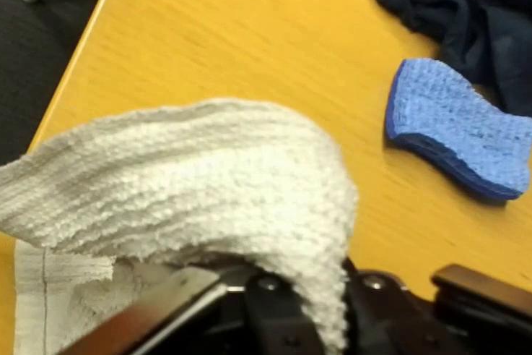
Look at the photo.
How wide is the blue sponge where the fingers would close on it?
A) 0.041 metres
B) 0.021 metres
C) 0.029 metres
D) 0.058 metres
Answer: D
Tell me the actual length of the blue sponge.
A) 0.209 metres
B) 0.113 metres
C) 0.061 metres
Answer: B
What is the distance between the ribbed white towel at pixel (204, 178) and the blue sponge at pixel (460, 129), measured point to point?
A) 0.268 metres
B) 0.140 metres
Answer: A
